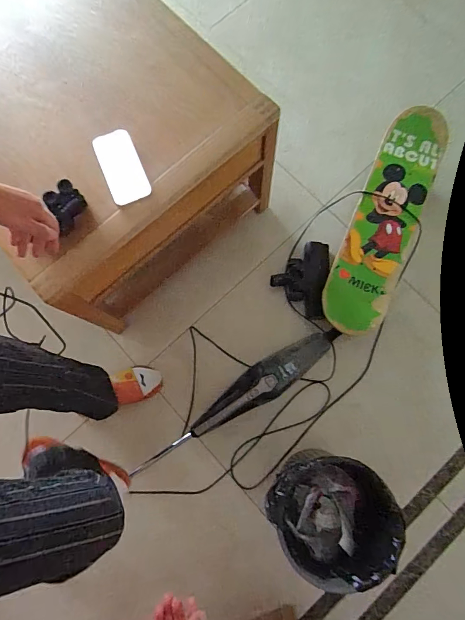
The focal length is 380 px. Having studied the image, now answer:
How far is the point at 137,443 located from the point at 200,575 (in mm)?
414

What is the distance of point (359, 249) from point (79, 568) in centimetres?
101.2

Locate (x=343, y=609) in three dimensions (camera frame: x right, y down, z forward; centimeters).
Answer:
(30.7, 82.8, 103.8)

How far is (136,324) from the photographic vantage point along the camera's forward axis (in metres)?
1.194

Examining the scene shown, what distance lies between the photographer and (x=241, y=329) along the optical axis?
3.868 feet

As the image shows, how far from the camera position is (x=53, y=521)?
473 mm

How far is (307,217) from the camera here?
1.180 m

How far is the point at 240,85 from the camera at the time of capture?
847 millimetres

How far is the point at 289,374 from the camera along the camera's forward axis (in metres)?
1.035

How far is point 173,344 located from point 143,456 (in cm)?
33.7

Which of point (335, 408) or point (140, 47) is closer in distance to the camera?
point (140, 47)

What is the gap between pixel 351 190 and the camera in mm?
1167

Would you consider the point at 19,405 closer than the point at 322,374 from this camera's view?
Yes

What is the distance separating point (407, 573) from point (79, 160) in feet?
4.426

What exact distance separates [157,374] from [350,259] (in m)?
0.681

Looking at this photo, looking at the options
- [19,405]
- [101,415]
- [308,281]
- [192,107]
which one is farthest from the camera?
[308,281]

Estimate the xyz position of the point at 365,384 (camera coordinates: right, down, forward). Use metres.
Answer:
(0.429, 0.238, 1.207)

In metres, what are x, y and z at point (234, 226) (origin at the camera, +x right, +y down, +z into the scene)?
(0.007, -0.265, 1.191)

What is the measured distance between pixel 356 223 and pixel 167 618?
104.2 centimetres

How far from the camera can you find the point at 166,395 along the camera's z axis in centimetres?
111.7

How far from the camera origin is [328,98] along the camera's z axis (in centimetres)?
134.1

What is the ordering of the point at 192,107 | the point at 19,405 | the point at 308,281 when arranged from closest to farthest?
the point at 19,405 → the point at 192,107 → the point at 308,281

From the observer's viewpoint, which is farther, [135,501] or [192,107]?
[135,501]
